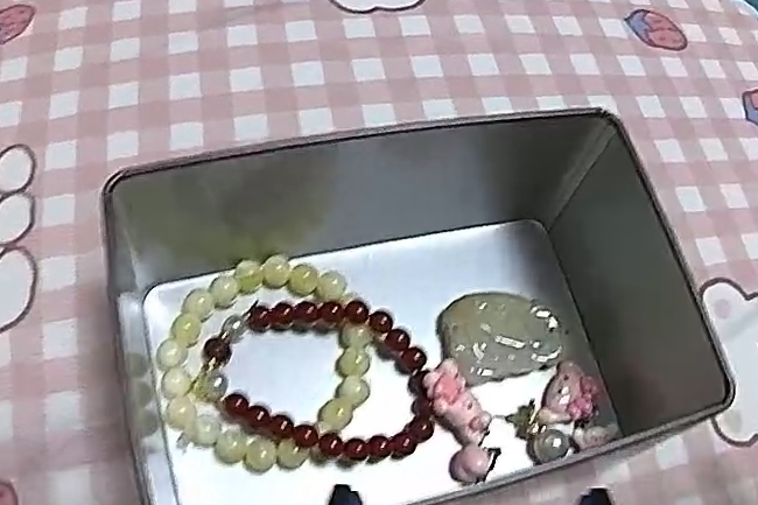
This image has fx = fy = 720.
### in the image, relative to the silver tin near (352, 152), is the jade pendant left or right?
right

### To be placed on the jade pendant, does the silver tin near (352, 152) have to go down or up in the frame?
down

### Does the jade pendant have a width larger than 1cm? (Y/N)
Y

